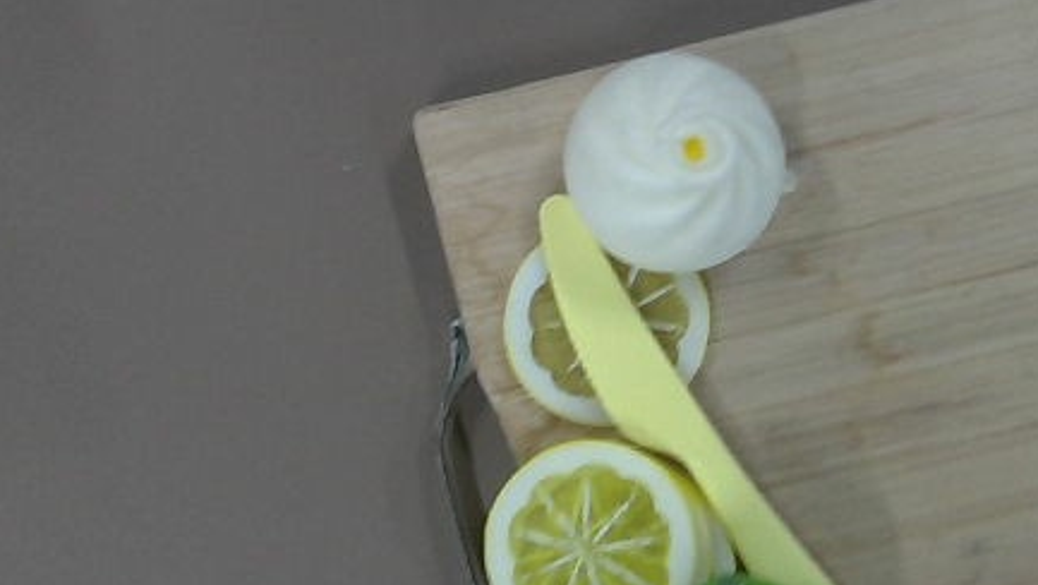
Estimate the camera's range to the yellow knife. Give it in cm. 31.2 cm from the camera.
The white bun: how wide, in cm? Probably around 5.6 cm.
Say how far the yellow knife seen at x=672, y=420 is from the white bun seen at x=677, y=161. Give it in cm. I get 7.6 cm.
